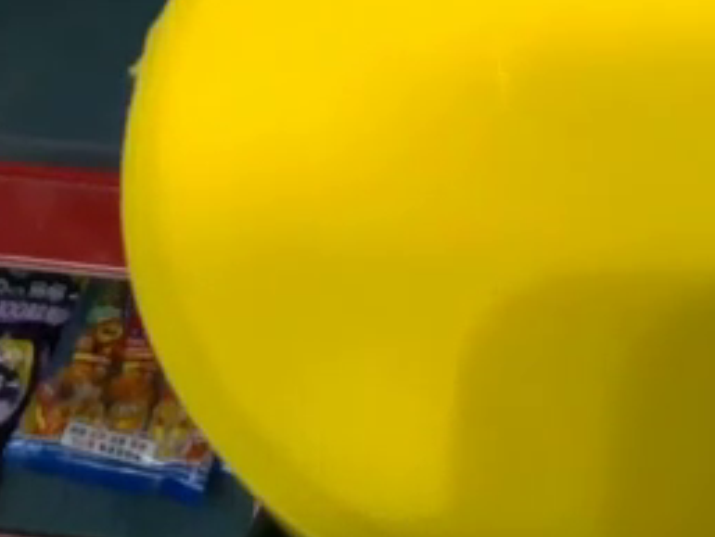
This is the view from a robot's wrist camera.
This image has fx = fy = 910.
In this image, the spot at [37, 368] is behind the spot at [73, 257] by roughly 17 inches.
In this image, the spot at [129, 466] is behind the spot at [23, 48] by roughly 12 inches.
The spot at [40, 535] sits 29 inches from the camera.
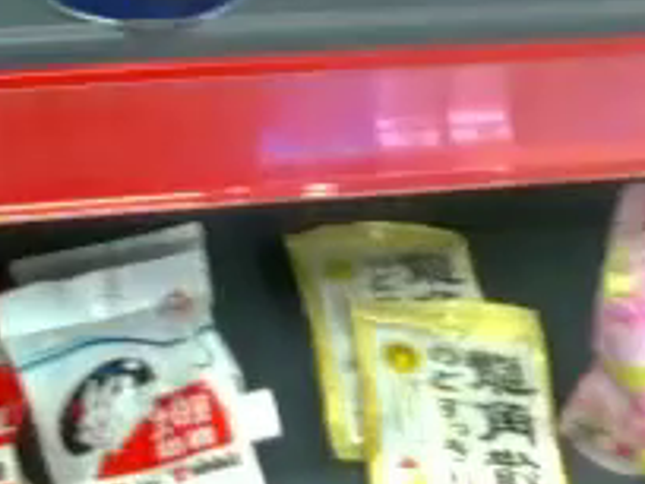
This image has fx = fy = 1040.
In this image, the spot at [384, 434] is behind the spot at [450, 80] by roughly 14 inches.
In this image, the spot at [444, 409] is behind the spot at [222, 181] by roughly 16 inches.
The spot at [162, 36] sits 11 inches from the camera.
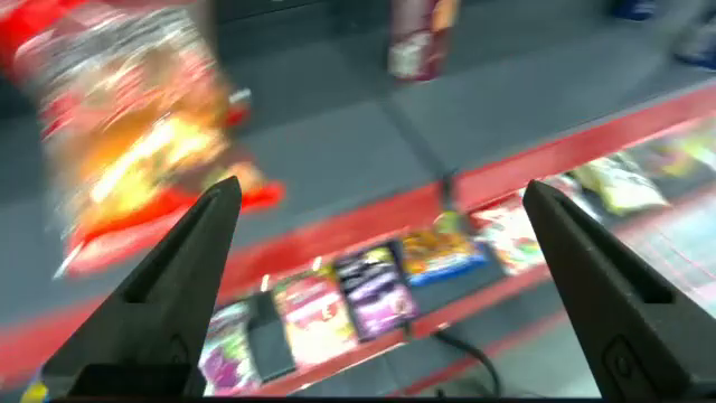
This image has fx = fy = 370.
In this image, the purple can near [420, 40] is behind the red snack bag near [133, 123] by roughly 4 inches.
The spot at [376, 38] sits 20 inches from the camera.
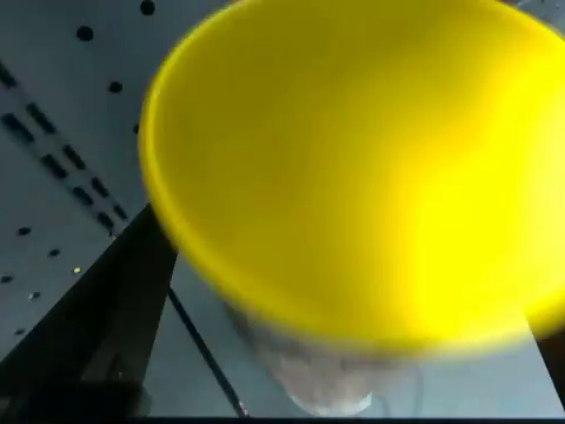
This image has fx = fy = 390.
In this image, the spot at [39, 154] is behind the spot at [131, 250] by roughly 4 inches.
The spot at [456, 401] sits 9 inches from the camera.
